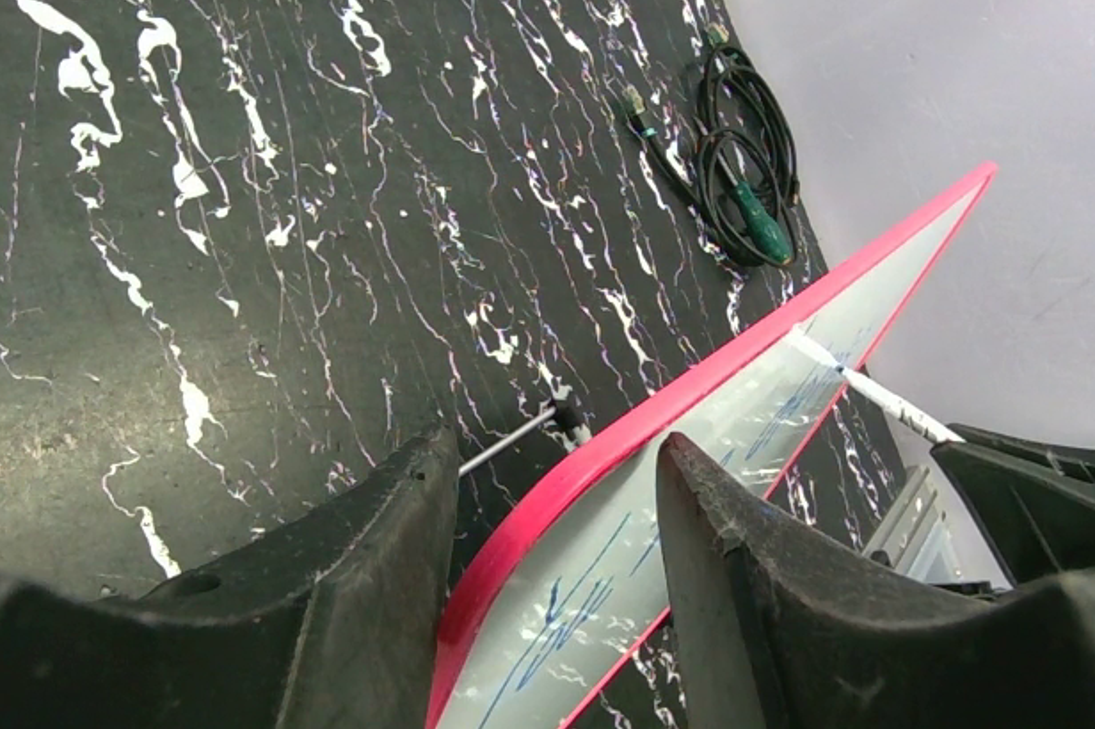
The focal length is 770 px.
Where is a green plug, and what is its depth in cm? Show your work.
Location: (765, 232)
Edges: (733, 191), (789, 262)
Apparent span = √((789 - 733)² + (262 - 191)²) = 90 px
Real span ≈ 8.6 cm
Distance = focal length × real span / apparent span = 770 × 8.6 / 90 = 73.6 cm
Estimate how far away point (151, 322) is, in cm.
33.1
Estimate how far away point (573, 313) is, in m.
0.53
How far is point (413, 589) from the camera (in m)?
0.10
